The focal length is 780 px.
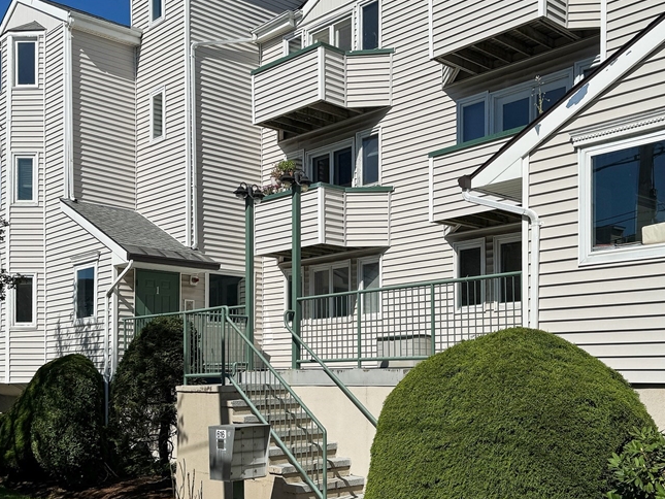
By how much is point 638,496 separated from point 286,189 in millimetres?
12069

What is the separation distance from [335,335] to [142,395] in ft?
11.4

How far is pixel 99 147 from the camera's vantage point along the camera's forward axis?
798 inches

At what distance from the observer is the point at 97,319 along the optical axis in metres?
18.0

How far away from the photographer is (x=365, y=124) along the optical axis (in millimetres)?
16868

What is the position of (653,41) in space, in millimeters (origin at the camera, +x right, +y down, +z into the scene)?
(3374, -2185, 8134)

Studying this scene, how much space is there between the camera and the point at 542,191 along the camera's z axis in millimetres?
9154

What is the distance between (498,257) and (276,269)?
20.3 ft

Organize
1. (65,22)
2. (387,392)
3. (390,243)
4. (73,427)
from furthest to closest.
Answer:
(65,22) → (390,243) → (73,427) → (387,392)

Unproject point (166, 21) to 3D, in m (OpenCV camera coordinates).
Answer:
(-4.11, -5.67, 20.03)

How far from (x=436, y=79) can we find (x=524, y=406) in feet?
33.5

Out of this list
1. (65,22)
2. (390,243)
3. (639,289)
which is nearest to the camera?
(639,289)

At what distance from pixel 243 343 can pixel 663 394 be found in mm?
5915

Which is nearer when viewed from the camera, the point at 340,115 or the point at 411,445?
the point at 411,445

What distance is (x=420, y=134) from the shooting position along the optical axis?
15584 millimetres

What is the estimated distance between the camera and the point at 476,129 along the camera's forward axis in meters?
14.6

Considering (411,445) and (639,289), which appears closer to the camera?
(411,445)

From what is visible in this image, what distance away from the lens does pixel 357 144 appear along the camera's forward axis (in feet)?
56.0

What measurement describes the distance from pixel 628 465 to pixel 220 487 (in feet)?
22.3

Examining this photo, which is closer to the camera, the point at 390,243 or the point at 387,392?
the point at 387,392

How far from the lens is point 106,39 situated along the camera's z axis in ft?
68.4

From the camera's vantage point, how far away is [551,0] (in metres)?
12.2

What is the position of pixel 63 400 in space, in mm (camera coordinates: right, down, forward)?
(-4609, 2602, 13585)
